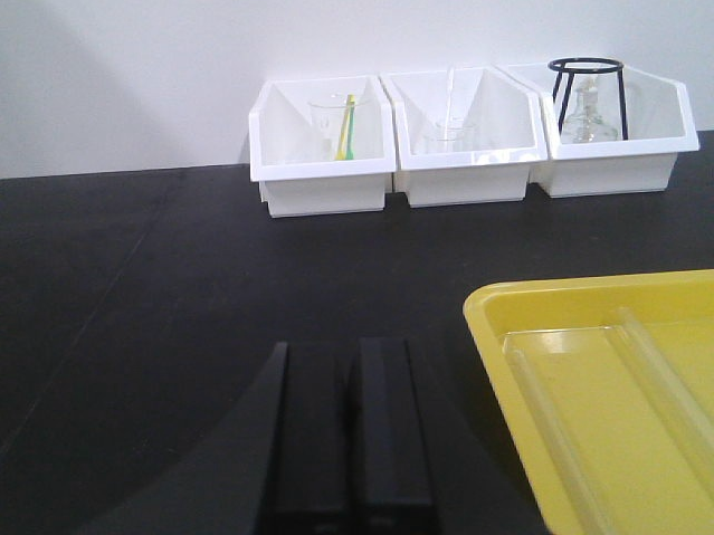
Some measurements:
### Farther one, point (306, 88) or point (389, 189)? Tell me briefly.
Point (306, 88), I'd say.

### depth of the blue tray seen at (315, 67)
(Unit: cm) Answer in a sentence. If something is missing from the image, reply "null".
null

